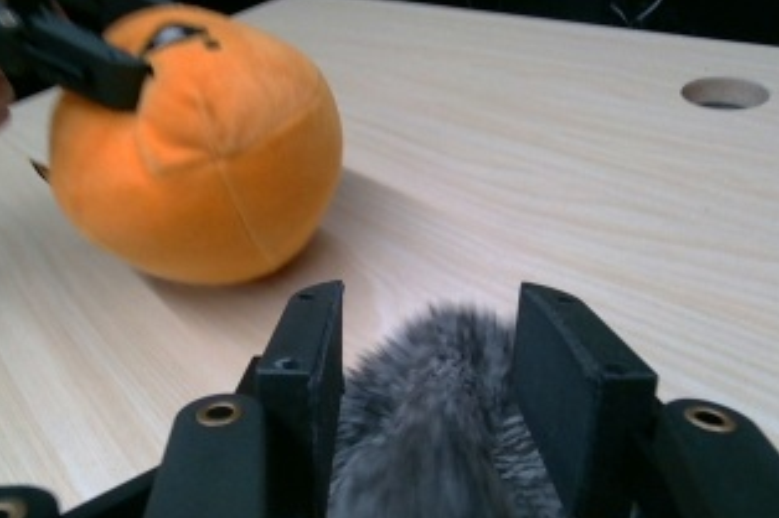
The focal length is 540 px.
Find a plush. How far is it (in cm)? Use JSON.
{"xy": [192, 179], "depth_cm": 20.0}
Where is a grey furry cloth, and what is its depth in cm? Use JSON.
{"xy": [445, 504], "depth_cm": 15.2}
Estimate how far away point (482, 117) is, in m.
0.366
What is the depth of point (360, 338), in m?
0.233
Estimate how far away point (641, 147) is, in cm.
31.1
